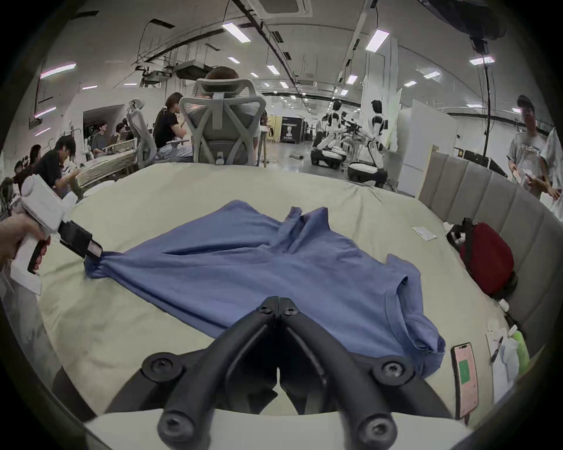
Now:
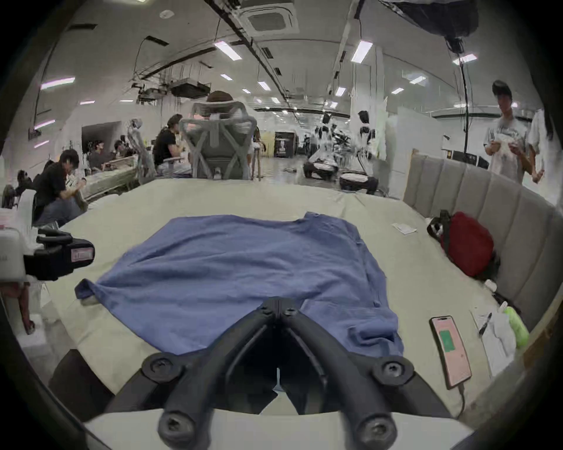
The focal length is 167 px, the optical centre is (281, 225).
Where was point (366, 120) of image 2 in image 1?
[379, 110]
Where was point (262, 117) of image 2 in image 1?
[269, 101]
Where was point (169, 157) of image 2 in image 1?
[173, 139]
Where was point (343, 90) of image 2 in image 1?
[355, 78]
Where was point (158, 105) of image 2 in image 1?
[162, 88]
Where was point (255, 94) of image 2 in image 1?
[263, 78]
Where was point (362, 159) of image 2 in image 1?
[372, 150]
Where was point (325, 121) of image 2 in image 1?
[335, 108]
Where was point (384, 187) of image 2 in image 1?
[394, 180]
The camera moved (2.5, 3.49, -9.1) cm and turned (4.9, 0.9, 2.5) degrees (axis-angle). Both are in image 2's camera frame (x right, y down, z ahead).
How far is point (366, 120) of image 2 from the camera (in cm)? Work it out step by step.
In image 1: (379, 110)
Lens distortion: too large to triangulate
Estimated depth ~ 230.2 cm
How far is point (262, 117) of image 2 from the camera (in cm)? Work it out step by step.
In image 1: (269, 101)
Lens distortion: too large to triangulate
Estimated depth ~ 633.9 cm
